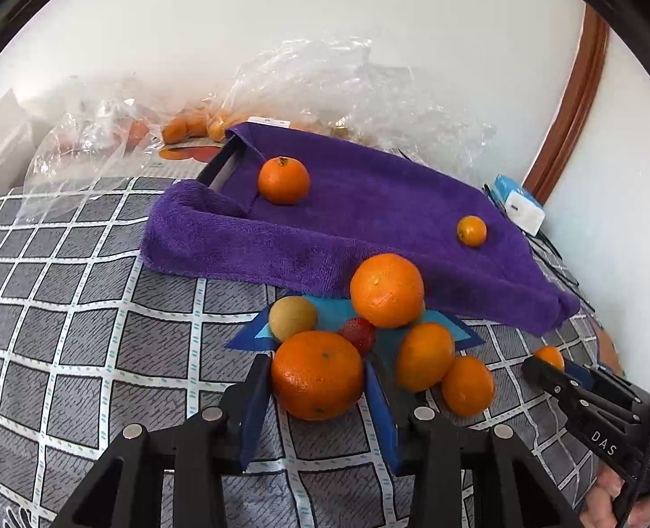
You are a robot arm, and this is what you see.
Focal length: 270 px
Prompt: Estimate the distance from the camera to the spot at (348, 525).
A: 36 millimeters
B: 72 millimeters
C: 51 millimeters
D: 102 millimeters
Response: B

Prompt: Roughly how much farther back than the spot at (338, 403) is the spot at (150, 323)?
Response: 23 millimeters

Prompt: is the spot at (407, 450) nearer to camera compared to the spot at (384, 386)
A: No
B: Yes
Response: B

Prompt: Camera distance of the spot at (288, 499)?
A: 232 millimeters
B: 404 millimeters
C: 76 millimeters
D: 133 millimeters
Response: C

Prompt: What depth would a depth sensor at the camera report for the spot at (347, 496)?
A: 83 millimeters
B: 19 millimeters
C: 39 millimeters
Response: A

